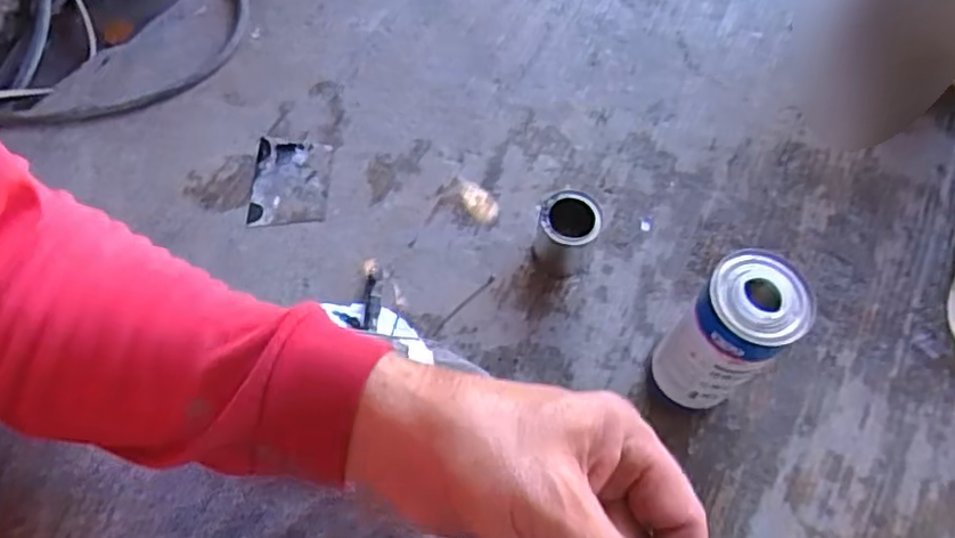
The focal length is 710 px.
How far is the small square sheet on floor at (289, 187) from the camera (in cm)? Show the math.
Edge pixels: (290, 141), (279, 225)
Physical size ~ 10.0 cm
Apparent size = sqrt((290 - 279)**2 + (225 - 141)**2) = 85 px
Depth = focal length * physical size / apparent size = 710 * 10.0 / 85 = 83.5 cm
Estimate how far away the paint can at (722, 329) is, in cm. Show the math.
Edge pixels: (654, 386), (796, 270)
Physical size ~ 16.9 cm
Apparent size = sqrt((796 - 654)**2 + (386 - 270)**2) = 183 px
Depth = focal length * physical size / apparent size = 710 * 16.9 / 183 = 65.6 cm
